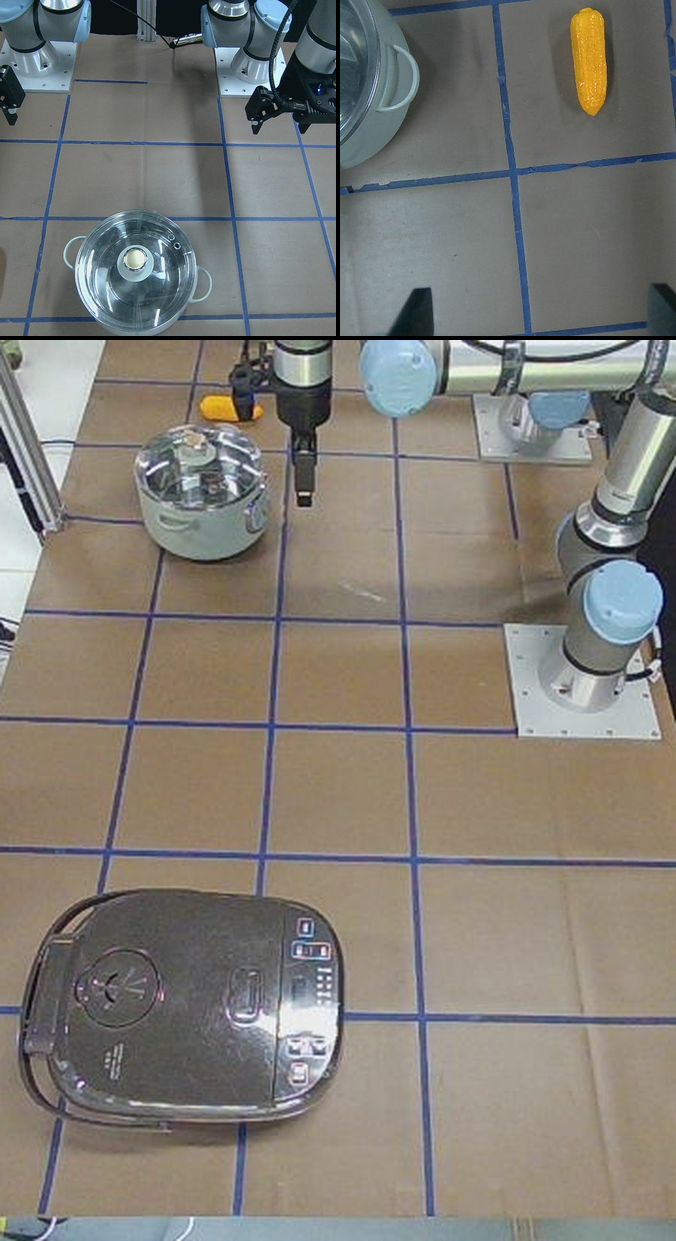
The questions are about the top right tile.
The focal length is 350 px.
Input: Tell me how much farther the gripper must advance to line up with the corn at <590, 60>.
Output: 31.2cm
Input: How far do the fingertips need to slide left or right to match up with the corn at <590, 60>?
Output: 8.9cm right
